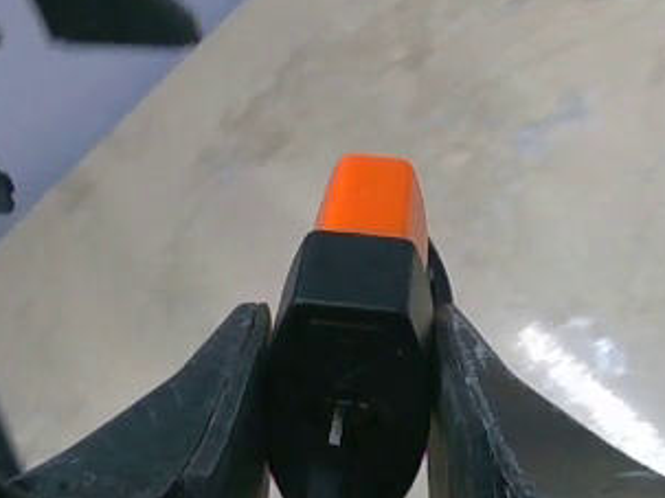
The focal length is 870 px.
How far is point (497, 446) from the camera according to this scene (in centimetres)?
8.4

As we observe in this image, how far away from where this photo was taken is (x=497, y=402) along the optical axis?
3.82 inches

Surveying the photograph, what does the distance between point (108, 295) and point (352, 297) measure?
0.604 m

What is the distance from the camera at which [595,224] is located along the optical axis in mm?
515

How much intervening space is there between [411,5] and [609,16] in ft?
0.543

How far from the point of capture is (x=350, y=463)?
118 mm

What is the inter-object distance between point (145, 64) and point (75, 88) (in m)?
0.068

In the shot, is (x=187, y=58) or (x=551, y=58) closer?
(x=551, y=58)

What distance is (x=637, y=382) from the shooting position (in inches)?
18.09

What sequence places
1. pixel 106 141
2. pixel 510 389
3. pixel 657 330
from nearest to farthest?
1. pixel 510 389
2. pixel 657 330
3. pixel 106 141

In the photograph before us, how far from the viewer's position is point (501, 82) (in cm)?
60.2

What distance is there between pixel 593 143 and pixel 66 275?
43.7cm

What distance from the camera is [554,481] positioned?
2.87 inches

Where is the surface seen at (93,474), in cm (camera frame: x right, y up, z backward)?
(-2.1, -2.0, -7.7)

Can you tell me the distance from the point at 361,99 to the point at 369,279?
1.819 feet

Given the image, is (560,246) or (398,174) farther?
(560,246)

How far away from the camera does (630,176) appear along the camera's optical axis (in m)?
0.518

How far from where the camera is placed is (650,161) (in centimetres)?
51.7

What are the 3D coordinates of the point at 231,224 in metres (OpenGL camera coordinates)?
(-0.077, 0.019, -0.663)

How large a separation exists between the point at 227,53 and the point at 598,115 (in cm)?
35.4

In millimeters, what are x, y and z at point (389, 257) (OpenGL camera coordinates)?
(8, -1, -122)

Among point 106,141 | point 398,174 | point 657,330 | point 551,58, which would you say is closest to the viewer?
point 398,174
